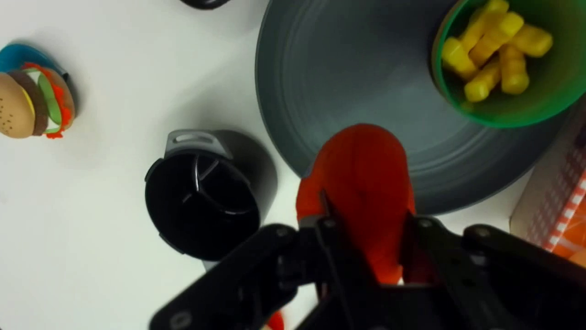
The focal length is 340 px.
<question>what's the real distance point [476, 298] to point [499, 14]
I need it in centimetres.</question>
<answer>18.6 centimetres</answer>
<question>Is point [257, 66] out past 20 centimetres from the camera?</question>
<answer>yes</answer>
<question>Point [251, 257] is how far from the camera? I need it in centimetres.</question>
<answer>10.6 centimetres</answer>
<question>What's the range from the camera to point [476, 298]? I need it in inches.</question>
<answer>3.2 inches</answer>
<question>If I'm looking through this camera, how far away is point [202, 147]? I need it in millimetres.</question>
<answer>284 millimetres</answer>
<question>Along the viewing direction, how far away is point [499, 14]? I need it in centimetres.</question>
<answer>19.9 centimetres</answer>
